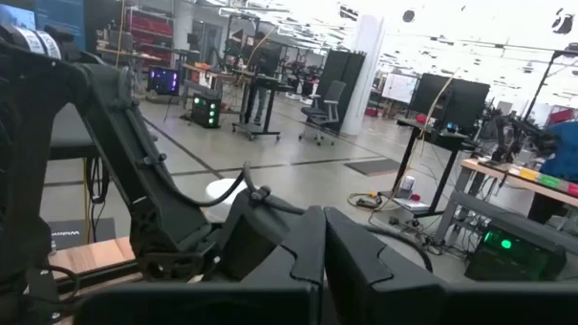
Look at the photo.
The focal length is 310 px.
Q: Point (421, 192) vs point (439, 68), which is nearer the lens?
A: point (421, 192)
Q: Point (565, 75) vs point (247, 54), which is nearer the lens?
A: point (565, 75)
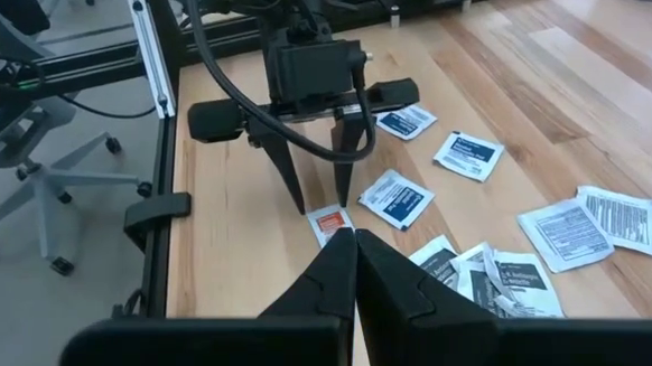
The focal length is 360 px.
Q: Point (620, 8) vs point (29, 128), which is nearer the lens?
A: point (620, 8)
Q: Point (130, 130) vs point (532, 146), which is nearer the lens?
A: point (532, 146)
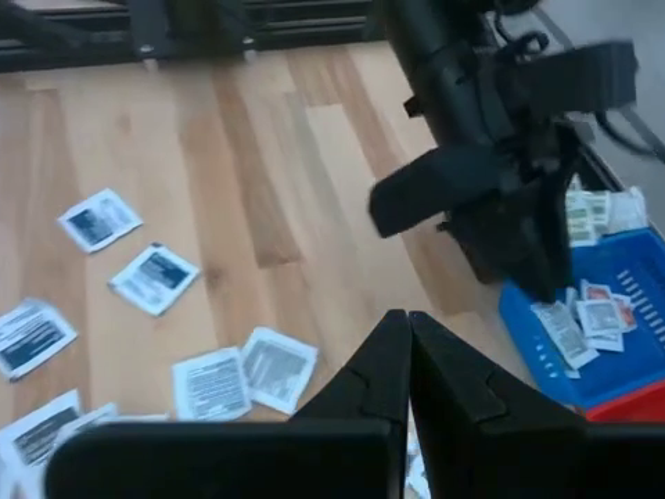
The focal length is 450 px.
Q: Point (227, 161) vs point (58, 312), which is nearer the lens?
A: point (58, 312)
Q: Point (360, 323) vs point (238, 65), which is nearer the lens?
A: point (360, 323)
